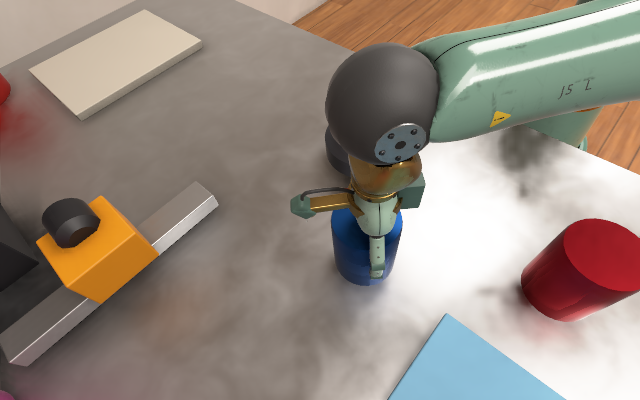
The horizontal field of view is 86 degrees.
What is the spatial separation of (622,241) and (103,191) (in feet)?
1.89

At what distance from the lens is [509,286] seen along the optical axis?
35.1 cm

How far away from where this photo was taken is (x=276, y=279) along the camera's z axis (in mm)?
376

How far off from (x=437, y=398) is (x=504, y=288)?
5.20 inches

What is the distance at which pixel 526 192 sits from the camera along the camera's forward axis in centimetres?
41.1

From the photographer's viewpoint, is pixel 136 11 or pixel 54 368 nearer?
pixel 54 368

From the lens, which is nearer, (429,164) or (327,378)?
(327,378)

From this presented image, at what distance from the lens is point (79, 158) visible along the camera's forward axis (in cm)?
50.6

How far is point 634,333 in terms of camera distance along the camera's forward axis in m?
0.32

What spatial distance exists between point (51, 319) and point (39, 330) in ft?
0.04

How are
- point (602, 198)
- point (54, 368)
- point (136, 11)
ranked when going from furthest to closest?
point (136, 11), point (602, 198), point (54, 368)

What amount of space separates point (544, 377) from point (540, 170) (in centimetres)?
24.2

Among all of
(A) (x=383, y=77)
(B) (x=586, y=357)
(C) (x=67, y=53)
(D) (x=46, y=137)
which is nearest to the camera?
(A) (x=383, y=77)

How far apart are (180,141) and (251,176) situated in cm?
13.7

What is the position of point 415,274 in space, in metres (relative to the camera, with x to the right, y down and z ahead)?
(0.102, 0.080, 0.366)

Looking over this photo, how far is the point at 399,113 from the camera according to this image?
0.17m

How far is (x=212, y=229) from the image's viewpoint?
41.8cm

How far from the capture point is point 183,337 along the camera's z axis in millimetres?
349

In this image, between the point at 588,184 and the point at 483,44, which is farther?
the point at 588,184

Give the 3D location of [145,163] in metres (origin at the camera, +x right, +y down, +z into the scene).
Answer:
(-0.249, -0.052, 0.489)

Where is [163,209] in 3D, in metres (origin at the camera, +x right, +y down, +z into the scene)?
(-0.181, 0.011, 0.395)

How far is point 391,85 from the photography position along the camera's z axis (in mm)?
165

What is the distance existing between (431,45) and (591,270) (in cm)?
22.2
